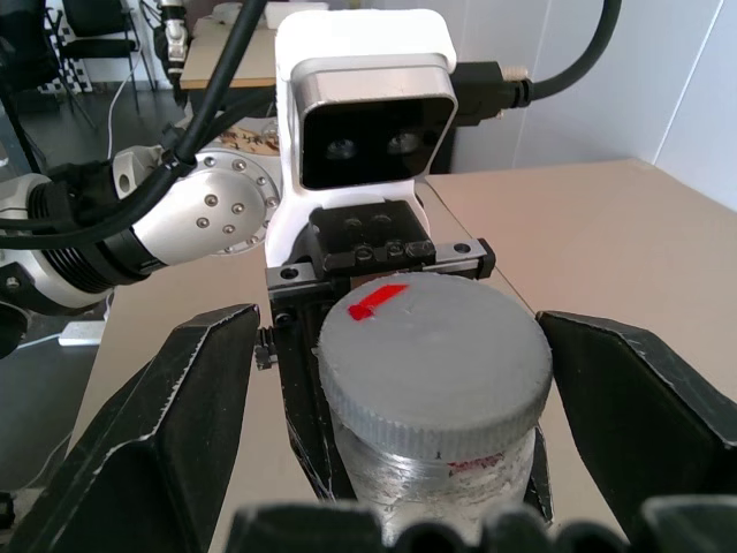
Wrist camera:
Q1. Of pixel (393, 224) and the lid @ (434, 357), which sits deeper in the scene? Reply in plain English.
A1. Of pixel (393, 224) and the lid @ (434, 357), the one with the larger depth is pixel (393, 224).

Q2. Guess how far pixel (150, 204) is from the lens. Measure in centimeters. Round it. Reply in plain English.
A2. In this image, the depth of pixel (150, 204) is roughly 14 cm.

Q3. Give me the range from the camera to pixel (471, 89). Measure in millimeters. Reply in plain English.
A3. The distance between the lens and pixel (471, 89) is 126 mm.

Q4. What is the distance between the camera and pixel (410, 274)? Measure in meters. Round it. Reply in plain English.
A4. In this image, the depth of pixel (410, 274) is roughly 0.11 m.

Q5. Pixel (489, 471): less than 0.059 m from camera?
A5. no

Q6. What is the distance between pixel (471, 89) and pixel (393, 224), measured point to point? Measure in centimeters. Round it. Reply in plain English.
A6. Pixel (393, 224) lies at a distance from pixel (471, 89) of about 5 cm.

